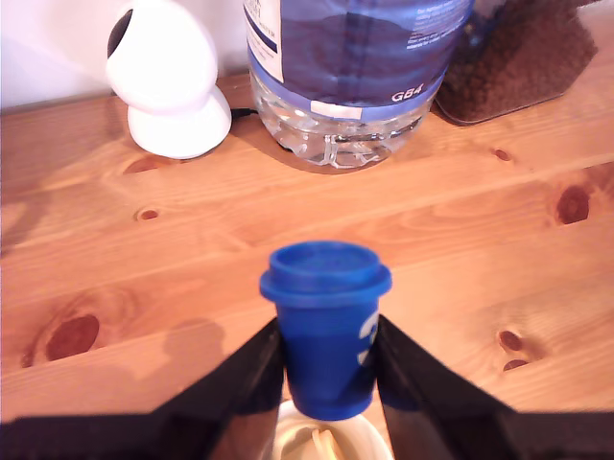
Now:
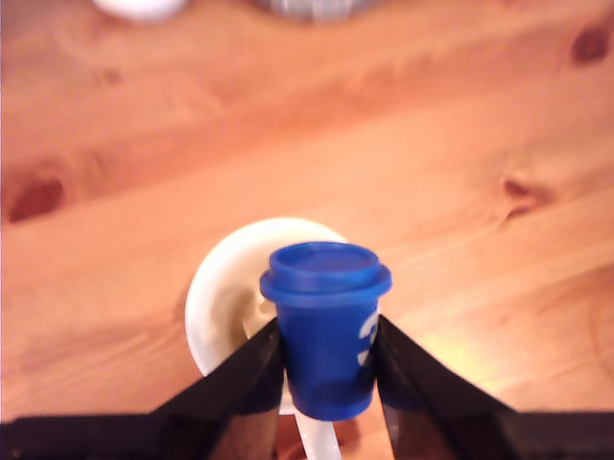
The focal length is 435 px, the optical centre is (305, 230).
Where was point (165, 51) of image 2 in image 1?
[199, 192]
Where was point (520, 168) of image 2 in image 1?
[513, 322]
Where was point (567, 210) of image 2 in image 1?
[556, 364]
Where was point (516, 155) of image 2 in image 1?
[510, 309]
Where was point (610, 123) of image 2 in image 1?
[591, 281]
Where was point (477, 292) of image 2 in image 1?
hidden
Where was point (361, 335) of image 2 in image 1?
on the gripper
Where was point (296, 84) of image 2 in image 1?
[316, 230]
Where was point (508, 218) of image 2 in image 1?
[505, 371]
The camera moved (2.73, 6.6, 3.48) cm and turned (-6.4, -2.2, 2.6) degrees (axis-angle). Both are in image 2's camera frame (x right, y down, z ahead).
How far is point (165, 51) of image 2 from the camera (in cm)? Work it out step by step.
Same point in image 1: (199, 192)
Lens distortion: small
With the camera's turn undone = (199, 192) rotated by (6.4, 2.2, -2.6) degrees = (212, 147)
Disparity in y = 147 − 51 = 96 px
Pixels from centre = 147 − 230 = -83 px
Depth = (focal length × move down − pixels from centre × move ahead) / disparity = (435 × 6.6 − (-83) × 3.48) / 96 = (2871 − (-288.84)) / 96 = 3159.84 / 96 = 32.9 cm
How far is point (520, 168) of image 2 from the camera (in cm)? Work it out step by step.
Same point in image 1: (513, 322)
Lens distortion: small
With the camera's turn undone = (513, 322) rotated by (6.4, 2.2, -2.6) degrees = (533, 264)
Disparity in y = 264 − 168 = 96 px
Pixels from centre = 264 − 230 = 34 px
Depth = (focal length × move down − pixels from centre × move ahead) / disparity = (435 × 6.6 − 34 × 3.48) / 96 = (2871 − 118.32) / 96 = 2752.68 / 96 = 28.7 cm
